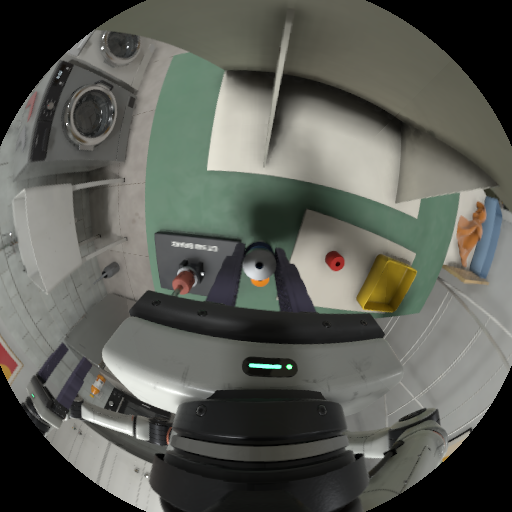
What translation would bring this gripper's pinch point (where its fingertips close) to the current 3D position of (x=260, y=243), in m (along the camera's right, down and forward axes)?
(0.001, -0.013, -0.010)

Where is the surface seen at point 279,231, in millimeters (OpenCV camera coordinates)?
(37, -38, 260)

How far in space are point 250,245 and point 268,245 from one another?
0.021 m

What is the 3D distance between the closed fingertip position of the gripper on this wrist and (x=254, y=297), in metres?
0.128

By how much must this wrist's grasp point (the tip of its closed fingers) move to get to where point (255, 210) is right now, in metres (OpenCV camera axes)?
(-0.005, -0.067, 0.039)

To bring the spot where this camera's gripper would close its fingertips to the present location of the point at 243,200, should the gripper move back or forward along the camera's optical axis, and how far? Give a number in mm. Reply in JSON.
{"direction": "forward", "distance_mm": 34}

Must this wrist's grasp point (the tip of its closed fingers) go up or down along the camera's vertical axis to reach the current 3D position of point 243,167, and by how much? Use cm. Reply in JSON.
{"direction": "up", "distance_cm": 12.6}

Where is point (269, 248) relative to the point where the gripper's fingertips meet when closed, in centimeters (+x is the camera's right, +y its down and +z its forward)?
(1.2, -0.7, -0.8)

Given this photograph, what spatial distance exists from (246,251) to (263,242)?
0.077ft

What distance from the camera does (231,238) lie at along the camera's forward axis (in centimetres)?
26.0

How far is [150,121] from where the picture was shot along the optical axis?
785mm

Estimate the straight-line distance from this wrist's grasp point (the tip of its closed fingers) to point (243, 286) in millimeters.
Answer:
111

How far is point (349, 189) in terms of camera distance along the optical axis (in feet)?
0.742

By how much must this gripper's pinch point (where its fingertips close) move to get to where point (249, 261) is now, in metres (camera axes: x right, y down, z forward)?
(-0.011, 0.008, -0.032)

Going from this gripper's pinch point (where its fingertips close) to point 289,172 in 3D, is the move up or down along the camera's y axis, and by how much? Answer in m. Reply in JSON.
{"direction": "up", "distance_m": 0.120}

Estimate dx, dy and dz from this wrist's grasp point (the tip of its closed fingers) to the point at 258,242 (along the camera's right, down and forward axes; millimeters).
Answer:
(-1, -14, -11)

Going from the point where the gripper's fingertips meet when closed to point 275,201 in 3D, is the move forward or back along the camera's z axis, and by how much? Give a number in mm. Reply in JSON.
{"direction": "forward", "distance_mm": 33}

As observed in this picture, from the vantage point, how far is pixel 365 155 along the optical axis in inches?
7.91

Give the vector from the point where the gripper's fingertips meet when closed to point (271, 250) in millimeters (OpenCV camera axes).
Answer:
(14, -5, -7)
